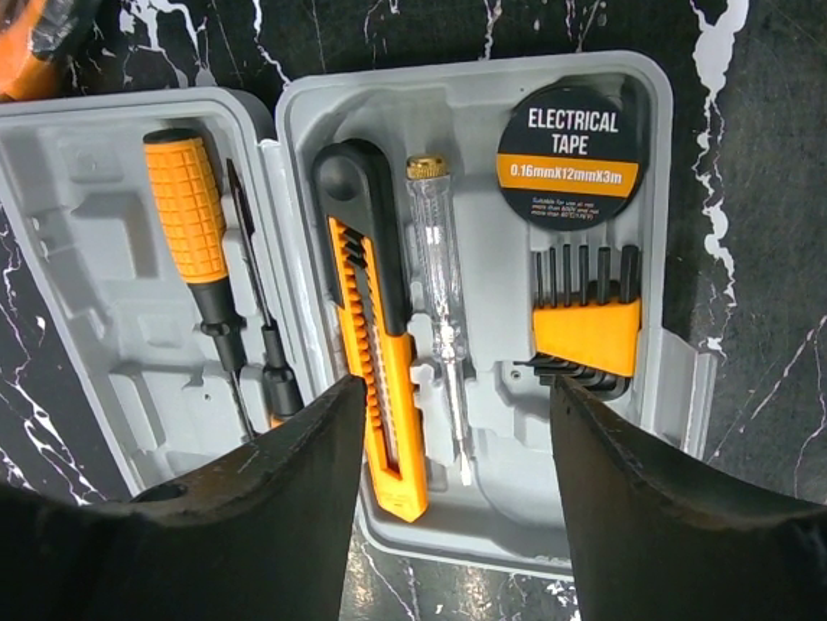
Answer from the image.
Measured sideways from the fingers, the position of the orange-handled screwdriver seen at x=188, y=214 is 9.9 centimetres to the left.
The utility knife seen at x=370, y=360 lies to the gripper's left.
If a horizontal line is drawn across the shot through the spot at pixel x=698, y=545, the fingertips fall above it.
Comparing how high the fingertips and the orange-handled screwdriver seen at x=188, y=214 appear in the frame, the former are lower.
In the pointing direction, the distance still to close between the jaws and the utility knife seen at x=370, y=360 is 4.9 centimetres.
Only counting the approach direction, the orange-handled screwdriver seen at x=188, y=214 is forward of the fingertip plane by 8.0 centimetres.
